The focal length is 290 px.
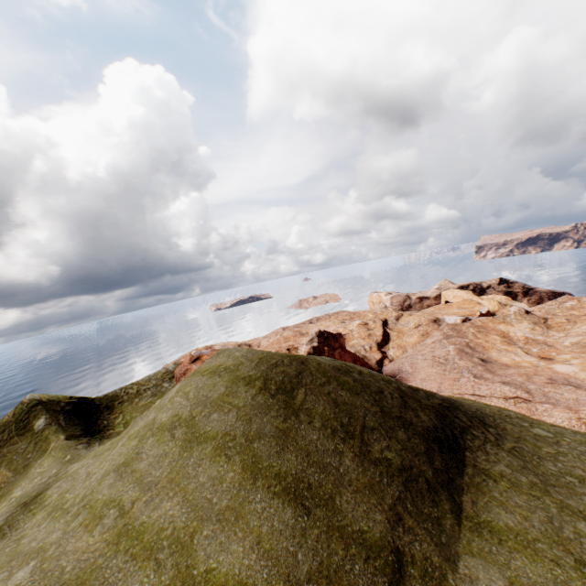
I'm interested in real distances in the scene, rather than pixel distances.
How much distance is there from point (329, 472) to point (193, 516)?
4.44m

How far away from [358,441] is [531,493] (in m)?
6.78

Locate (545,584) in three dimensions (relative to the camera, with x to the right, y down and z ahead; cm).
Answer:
(670, 775, 779)

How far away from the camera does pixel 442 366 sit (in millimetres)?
35312

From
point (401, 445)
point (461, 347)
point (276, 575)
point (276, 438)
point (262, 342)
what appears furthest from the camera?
point (262, 342)

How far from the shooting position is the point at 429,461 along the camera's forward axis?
37.8 ft

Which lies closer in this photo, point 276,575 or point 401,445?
point 276,575

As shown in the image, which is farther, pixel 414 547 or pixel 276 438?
pixel 276 438

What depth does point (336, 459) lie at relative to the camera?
414 inches

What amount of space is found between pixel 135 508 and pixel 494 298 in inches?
3293

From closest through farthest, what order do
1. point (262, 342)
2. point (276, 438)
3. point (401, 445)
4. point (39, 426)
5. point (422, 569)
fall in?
point (422, 569), point (276, 438), point (401, 445), point (39, 426), point (262, 342)

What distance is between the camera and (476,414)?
18.5m

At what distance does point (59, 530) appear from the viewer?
10391 millimetres

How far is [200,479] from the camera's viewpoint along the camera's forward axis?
998 cm

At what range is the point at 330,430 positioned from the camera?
1159 cm

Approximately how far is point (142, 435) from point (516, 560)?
1407cm

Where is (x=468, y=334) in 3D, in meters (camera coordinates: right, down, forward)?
(24.85, 5.91, 41.53)

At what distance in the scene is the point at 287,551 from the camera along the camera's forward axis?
25.6 feet

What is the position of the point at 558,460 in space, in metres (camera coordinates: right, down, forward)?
(13.13, 8.27, 14.51)

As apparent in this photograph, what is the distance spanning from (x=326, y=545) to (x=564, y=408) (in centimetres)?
2327

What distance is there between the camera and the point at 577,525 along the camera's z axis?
986cm

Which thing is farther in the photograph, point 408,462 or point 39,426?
point 39,426

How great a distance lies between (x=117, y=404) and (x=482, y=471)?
1192 inches
